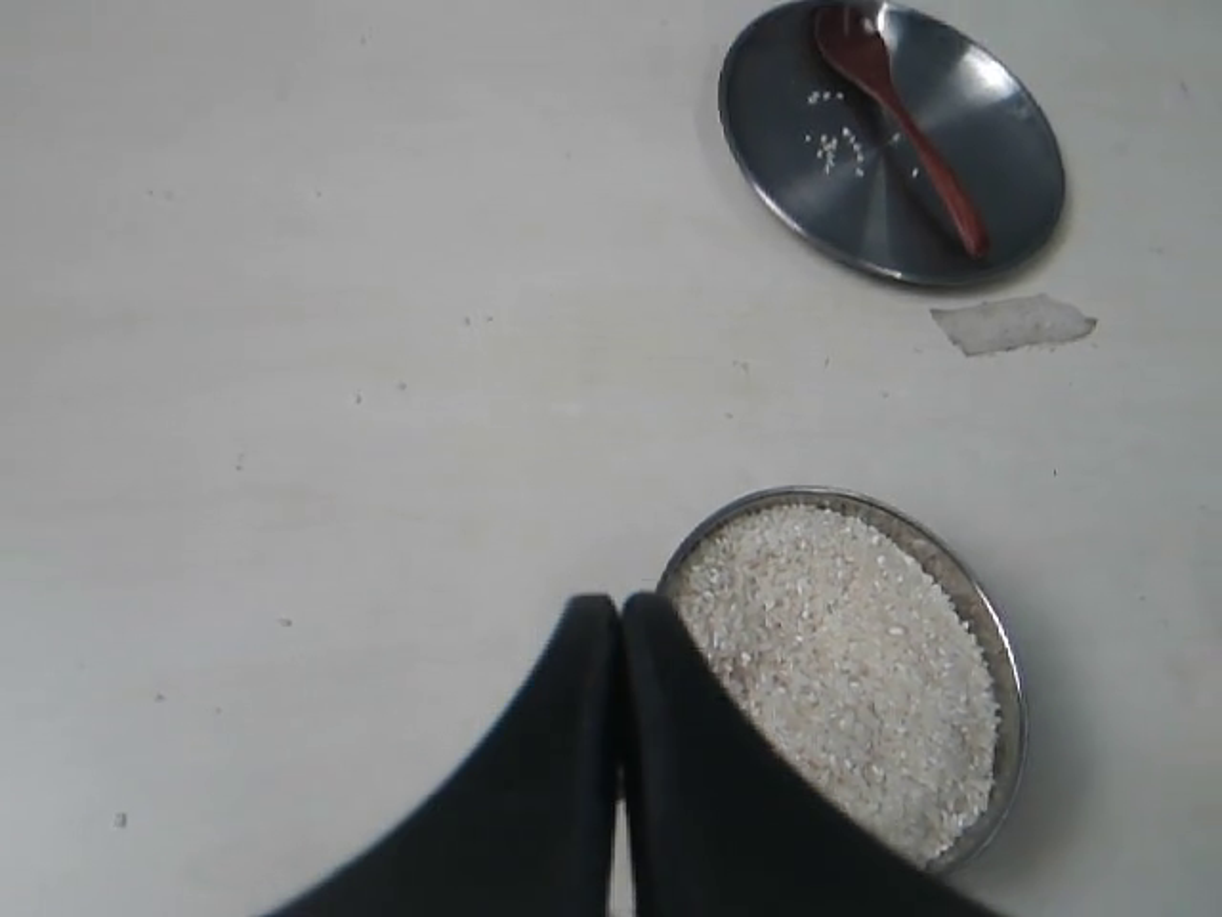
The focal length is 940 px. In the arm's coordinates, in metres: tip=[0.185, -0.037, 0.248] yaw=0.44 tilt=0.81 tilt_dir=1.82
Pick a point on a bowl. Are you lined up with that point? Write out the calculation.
Bowl: at (919, 543)
Going straight down, the gripper lands at: (470, 791)
Gap right in the image ≈ 0.166 m
Gap up in the image ≈ 0.090 m
Image right, in the arm's axes = (cos(yaw), sin(yaw)) = (cos(0.44), sin(0.44)) = (0.905, 0.426)
Image up, in the arm's axes = (-sin(yaw), cos(yaw)) = (-0.426, 0.905)
Move = gap right × image right + gap up × image up = 0.166 × (0.905, 0.426) + 0.090 × (-0.426, 0.905) = (0.112, 0.152) m
Target = tip + move = (0.185, -0.037) + (0.112, 0.152) = (0.297, 0.115) m
Length of the move = √(0.112² + 0.152²) = 0.189 m
Lined up (within 0.02 m)? 0.189 ≥ 0.02, so no
